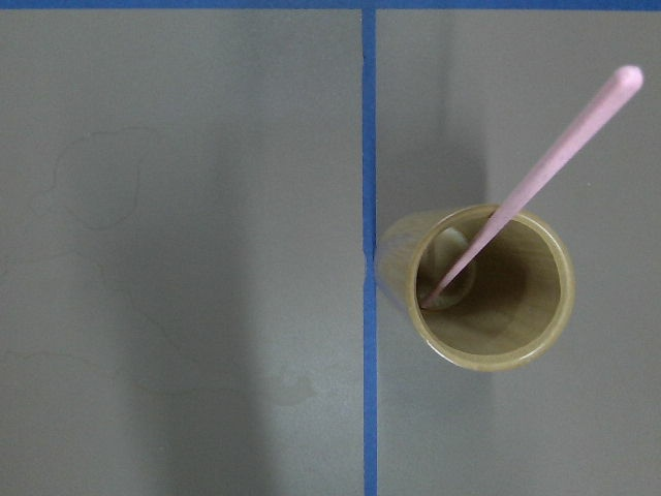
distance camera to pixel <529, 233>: 23.1 centimeters
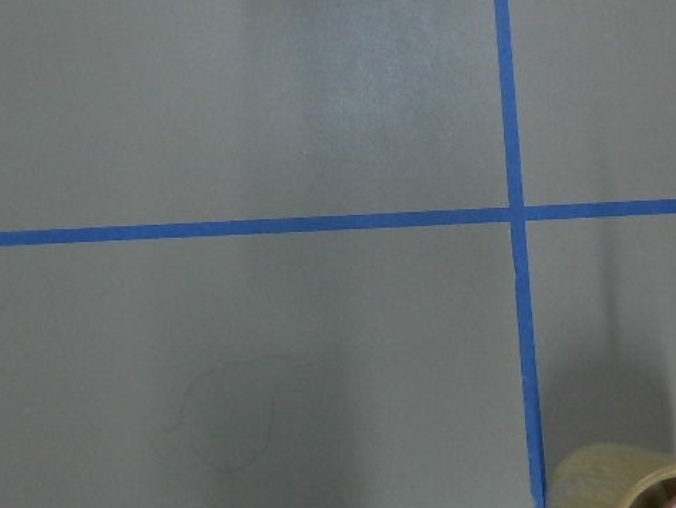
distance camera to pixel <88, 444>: 43.9 centimeters
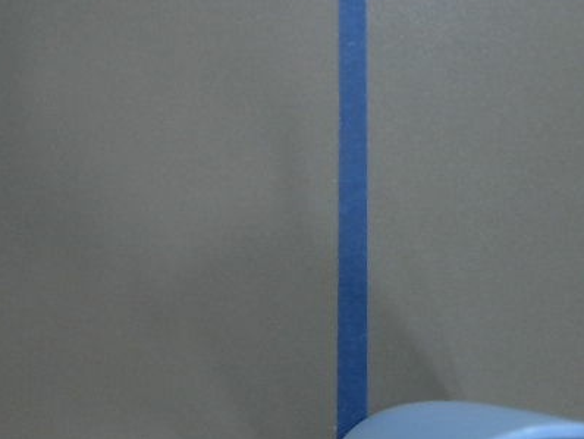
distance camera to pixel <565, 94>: 24.7 centimeters
